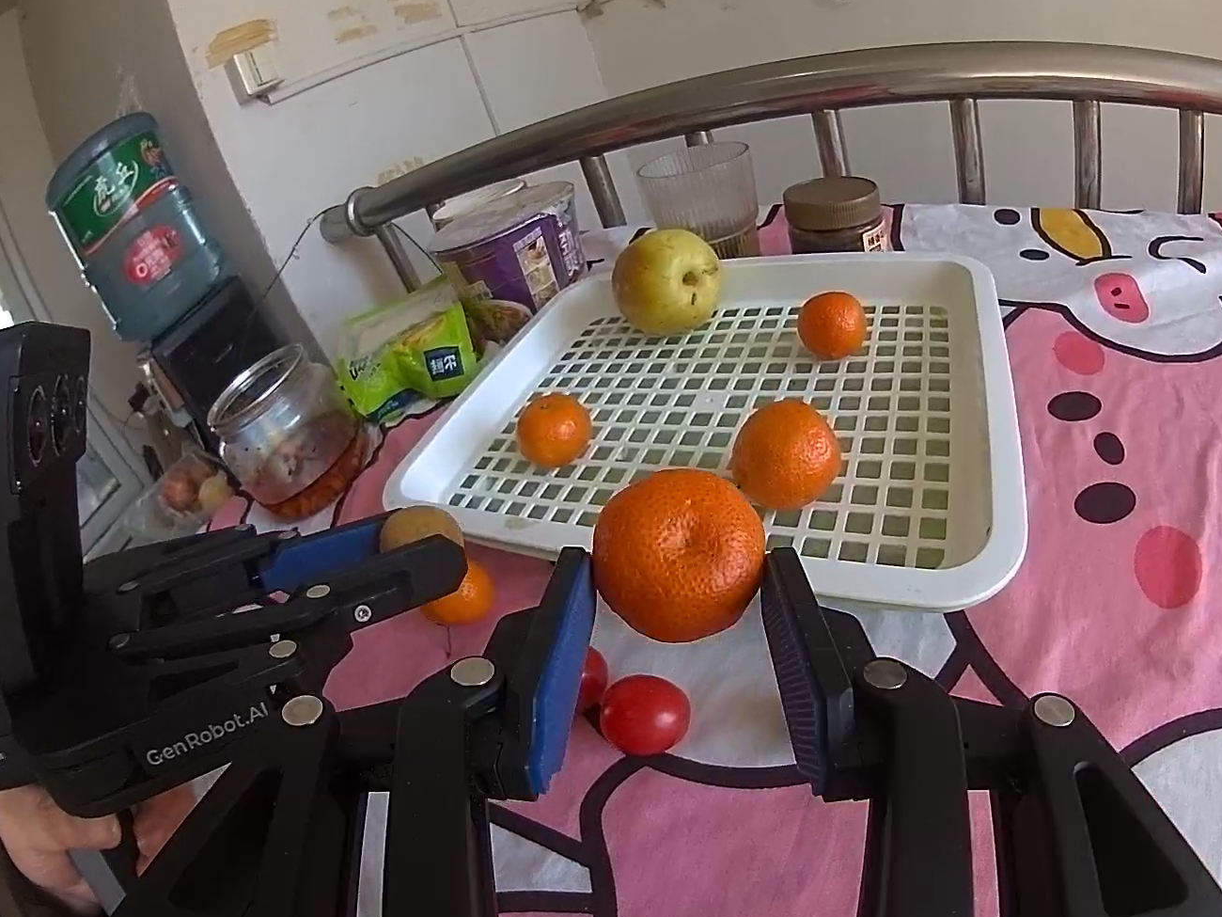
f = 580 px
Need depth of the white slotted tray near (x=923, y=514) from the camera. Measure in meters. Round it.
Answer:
about 0.22 meters
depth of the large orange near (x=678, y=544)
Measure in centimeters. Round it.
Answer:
about 11 centimeters
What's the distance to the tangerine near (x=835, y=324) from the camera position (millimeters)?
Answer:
about 299 millimeters
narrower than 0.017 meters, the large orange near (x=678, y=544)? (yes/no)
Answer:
no
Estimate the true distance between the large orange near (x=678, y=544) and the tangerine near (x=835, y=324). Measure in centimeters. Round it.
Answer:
about 22 centimeters
